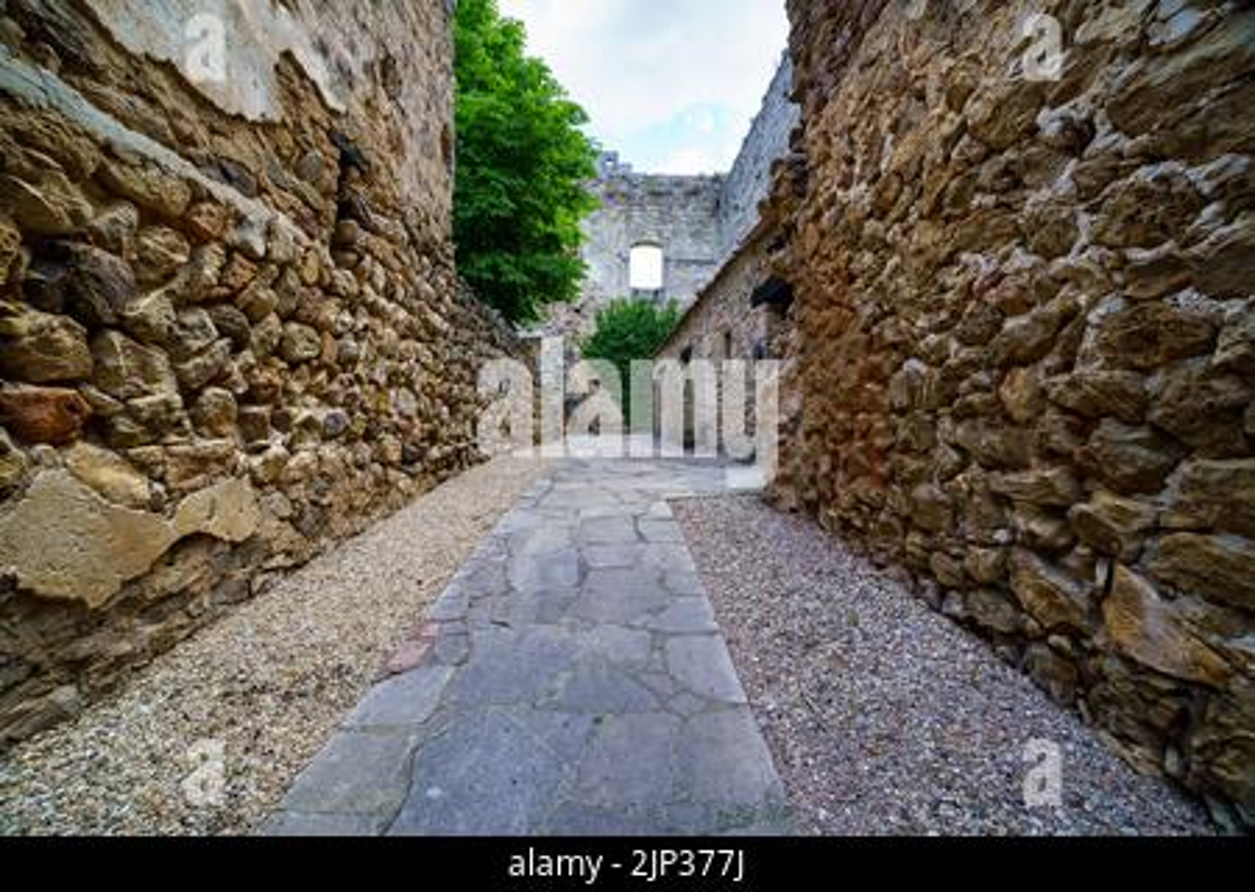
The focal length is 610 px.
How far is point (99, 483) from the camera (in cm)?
174.5
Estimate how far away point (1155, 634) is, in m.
1.577
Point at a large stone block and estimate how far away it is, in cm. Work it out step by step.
Pixel: (1158, 631)
Endpoints: (1111, 589), (1222, 684)
Apparent size = sqrt((1222 - 1111)^2 + (684 - 589)^2) = 146 px
Physical size ≈ 38.0 cm
Depth = focal length * physical size / apparent size = 610 * 38.0 / 146 = 158.8 cm
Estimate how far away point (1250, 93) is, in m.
1.490
